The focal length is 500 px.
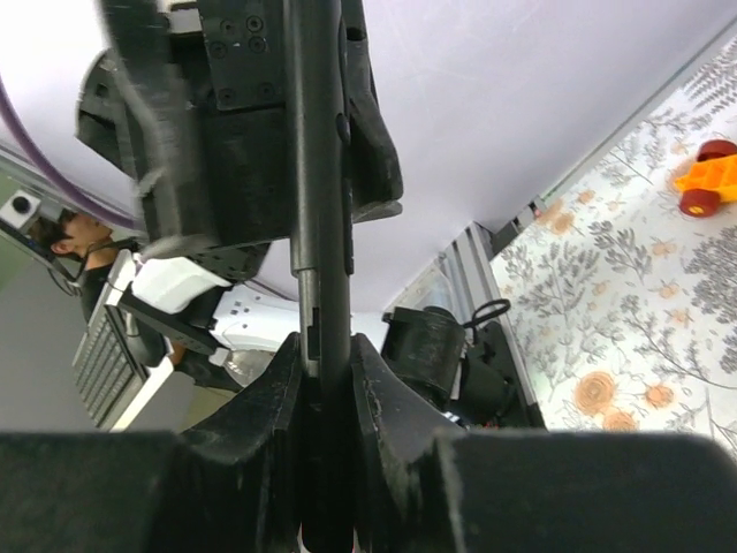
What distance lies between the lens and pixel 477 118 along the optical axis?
66.9cm

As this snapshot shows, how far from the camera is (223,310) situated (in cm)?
52.6

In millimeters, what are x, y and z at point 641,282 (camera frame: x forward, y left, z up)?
(464, -244, -6)

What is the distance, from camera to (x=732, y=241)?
0.412 metres

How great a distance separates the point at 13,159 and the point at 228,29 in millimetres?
688

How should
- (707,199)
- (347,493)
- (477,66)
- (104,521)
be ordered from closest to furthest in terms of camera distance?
(104,521), (347,493), (707,199), (477,66)

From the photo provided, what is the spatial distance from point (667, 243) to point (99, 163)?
0.716 meters

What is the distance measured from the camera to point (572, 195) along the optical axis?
1.987 ft

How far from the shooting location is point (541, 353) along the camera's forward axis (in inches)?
20.49

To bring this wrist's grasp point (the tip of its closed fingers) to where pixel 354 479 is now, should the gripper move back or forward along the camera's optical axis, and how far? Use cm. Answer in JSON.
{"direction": "back", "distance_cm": 4.4}

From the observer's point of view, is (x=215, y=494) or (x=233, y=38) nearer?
(x=215, y=494)

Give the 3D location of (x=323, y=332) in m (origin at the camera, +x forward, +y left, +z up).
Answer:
(0.109, 0.010, -0.012)

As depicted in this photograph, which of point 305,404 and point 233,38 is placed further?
point 233,38

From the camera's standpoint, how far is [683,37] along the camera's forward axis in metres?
0.611

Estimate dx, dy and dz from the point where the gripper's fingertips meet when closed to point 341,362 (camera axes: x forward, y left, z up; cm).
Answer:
(-3.9, -0.6, 0.1)

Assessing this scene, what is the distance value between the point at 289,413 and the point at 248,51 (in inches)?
5.59

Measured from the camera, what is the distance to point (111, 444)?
0.106 feet

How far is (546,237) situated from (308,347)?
54.7cm

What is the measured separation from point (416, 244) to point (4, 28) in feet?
2.058

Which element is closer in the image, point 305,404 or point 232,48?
point 305,404

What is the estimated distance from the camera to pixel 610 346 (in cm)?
45.6

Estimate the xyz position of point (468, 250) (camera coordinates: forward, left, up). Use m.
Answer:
(0.741, -0.143, 0.038)

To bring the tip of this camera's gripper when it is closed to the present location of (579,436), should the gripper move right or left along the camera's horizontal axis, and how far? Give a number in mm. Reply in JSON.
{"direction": "right", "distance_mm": 26}

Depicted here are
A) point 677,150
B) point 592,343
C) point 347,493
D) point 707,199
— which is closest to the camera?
point 347,493

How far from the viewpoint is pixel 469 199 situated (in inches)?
29.22

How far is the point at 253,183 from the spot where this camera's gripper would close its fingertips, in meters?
0.070

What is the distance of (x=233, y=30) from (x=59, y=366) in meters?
2.202
